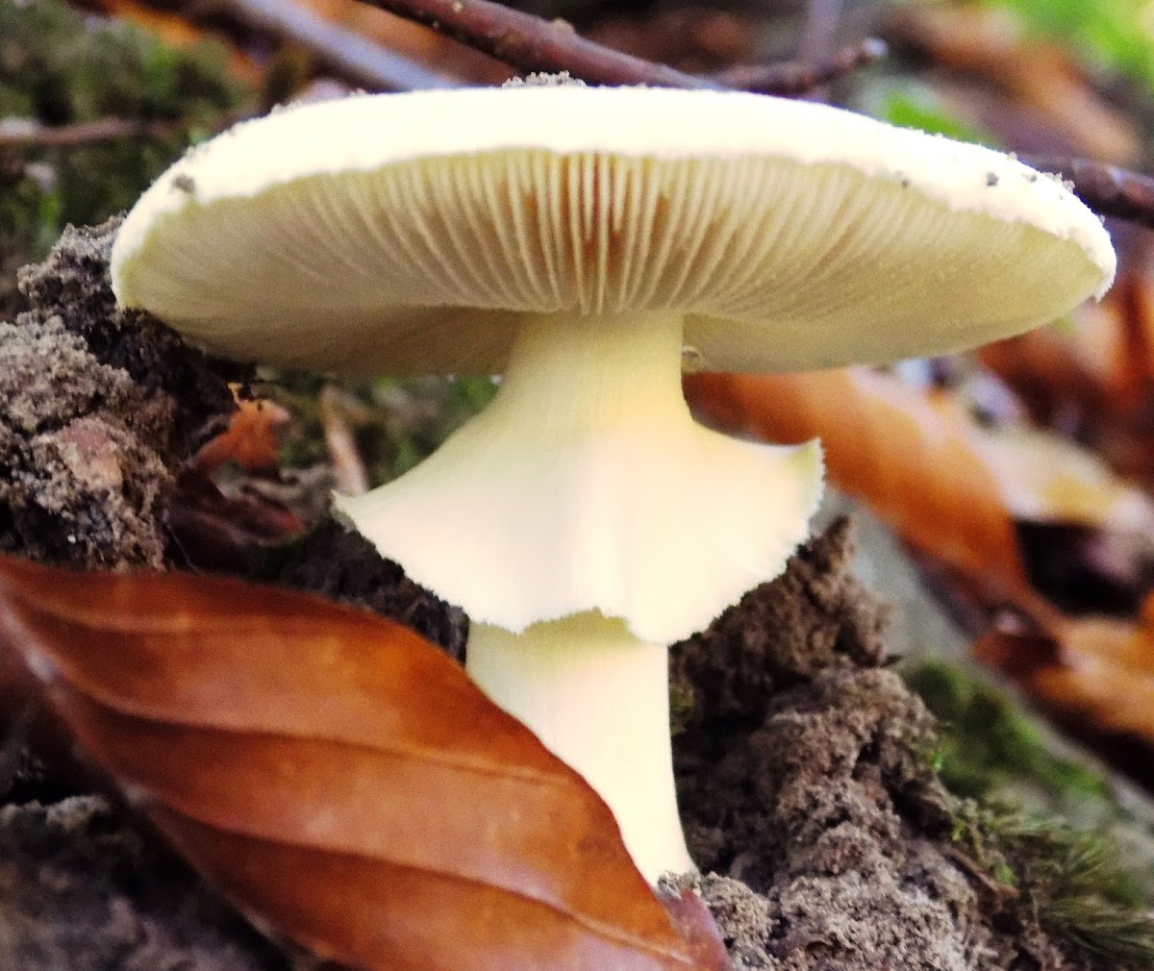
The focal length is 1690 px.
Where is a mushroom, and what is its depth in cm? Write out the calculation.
Pixel: (596, 341)
Opposite edges: (119, 300), (1095, 293)
Span in the image = sqrt((1095 - 119)^2 + (300 - 293)^2) = 976 px
Physical span: about 6.8 cm
Depth = focal length * physical span / span in the image = 1690 * 6.8 / 976 = 11.8 cm
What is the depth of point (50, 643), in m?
0.103
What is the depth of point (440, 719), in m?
0.107
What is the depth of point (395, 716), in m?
0.107
